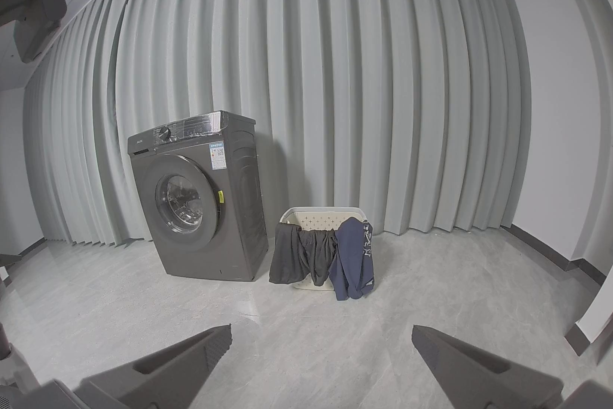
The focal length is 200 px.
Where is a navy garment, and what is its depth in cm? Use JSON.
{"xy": [352, 256], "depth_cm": 77.1}
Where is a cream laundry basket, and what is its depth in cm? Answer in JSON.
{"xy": [324, 218], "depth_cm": 102.7}
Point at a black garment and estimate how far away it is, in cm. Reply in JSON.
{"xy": [297, 253], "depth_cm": 79.7}
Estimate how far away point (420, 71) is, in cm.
100.2
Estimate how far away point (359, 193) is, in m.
1.358
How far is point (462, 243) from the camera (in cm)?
129.1
